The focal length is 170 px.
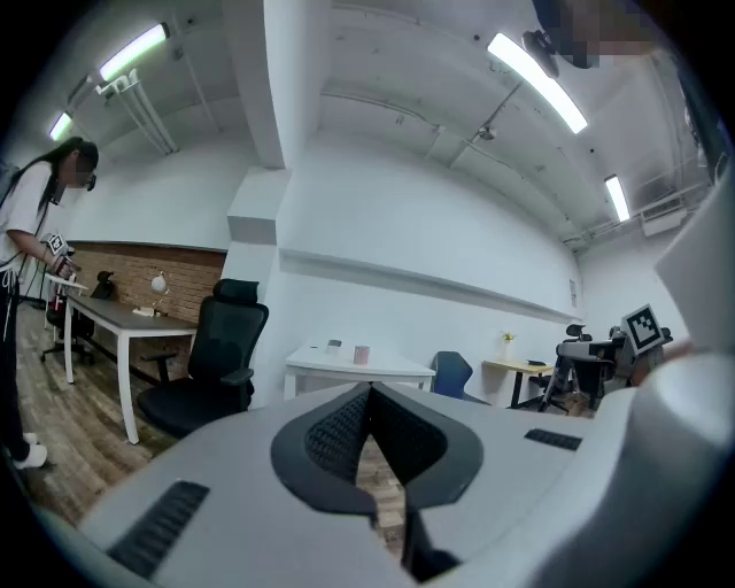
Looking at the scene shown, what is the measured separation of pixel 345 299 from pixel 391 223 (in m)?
0.807

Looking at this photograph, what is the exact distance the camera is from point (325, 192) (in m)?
1.443

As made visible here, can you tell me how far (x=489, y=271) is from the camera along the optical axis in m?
1.695

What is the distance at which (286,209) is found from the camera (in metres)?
1.277

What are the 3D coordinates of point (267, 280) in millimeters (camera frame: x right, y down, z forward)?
(-753, -93, 1178)

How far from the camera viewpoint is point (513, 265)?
5.994ft

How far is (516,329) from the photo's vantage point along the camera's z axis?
1.857 m

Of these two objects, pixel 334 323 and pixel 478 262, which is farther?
pixel 478 262

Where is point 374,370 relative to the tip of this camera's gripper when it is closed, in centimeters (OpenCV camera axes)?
(2.5, 34.2, 73.1)

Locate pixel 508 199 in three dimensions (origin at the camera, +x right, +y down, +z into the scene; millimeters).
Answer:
(2238, -1510, 2128)

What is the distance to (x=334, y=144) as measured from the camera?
1.591 meters

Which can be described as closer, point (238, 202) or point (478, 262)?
point (238, 202)

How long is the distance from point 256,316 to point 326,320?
0.562 m

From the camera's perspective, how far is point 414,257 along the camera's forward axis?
1.501 meters

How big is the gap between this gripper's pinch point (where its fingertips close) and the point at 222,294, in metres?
1.311

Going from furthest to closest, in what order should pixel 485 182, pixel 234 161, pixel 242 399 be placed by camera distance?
pixel 485 182 → pixel 234 161 → pixel 242 399

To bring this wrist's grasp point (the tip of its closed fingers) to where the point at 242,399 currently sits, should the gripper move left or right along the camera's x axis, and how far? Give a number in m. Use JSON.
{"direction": "left", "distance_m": 0.631}

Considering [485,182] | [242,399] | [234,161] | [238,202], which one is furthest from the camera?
[485,182]

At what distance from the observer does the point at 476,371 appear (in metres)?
1.624

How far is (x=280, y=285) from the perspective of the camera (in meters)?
1.380

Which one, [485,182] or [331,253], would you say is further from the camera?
[485,182]

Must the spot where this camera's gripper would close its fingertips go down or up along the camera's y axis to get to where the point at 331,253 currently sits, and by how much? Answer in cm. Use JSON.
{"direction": "up", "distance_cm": 37.4}

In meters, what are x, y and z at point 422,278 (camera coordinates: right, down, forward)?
(0.516, -0.142, 1.624)

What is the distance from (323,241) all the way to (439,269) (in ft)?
3.485

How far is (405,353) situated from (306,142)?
7.801ft

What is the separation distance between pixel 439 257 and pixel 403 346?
0.894m

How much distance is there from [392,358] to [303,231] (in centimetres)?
122.5
